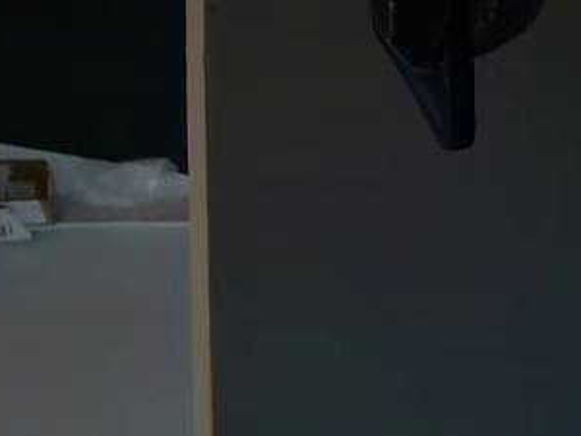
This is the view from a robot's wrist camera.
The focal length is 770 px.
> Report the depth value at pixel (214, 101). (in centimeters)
41.7 centimeters.
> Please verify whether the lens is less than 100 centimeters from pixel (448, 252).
Yes.
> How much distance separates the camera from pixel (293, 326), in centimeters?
37.9 centimeters.
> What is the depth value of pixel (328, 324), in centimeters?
38.4 centimeters.
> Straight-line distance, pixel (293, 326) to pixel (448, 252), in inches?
3.8 inches.
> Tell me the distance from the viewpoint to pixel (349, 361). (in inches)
14.9 inches.
